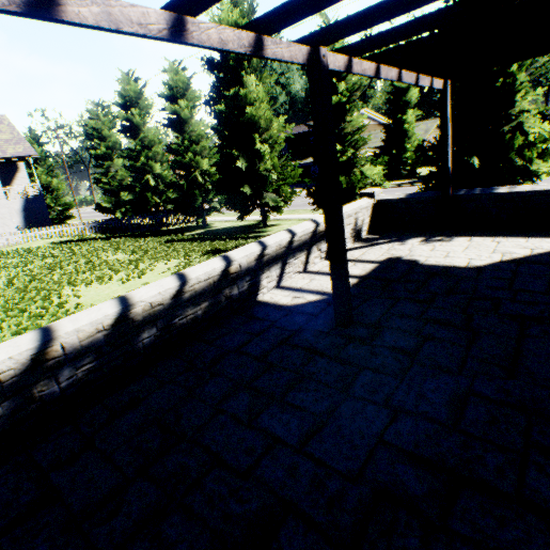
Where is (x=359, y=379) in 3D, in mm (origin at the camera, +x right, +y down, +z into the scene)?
(761, 947, 3247)

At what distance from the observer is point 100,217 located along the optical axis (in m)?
47.2

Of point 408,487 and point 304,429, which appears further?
point 304,429

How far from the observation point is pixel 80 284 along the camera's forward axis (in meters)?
8.54

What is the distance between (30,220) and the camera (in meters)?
28.3

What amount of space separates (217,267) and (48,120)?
78803 mm

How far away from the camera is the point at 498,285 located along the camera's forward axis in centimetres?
471

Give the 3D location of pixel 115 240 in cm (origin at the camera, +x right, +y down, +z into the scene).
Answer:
(-794, -172, 1650)

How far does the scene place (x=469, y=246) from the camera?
21.1 ft

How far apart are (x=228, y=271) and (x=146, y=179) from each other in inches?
907

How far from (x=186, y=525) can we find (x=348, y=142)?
14816 mm

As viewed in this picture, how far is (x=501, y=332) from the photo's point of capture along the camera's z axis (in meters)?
3.67

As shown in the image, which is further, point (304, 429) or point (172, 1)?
point (304, 429)

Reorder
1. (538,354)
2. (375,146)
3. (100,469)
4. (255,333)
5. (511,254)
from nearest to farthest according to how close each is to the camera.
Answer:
(100,469)
(538,354)
(255,333)
(511,254)
(375,146)

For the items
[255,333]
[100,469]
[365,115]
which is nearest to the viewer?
[100,469]

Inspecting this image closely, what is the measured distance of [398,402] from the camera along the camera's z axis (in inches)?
115

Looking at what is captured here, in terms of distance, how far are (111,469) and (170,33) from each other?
3.10m

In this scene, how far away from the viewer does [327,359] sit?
142 inches

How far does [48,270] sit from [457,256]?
11.3m

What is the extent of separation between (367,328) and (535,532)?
2307 mm

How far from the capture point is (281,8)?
100.0 inches

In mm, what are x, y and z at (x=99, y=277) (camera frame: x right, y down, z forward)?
(-4835, 48, 9171)

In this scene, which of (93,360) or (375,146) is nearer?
(93,360)
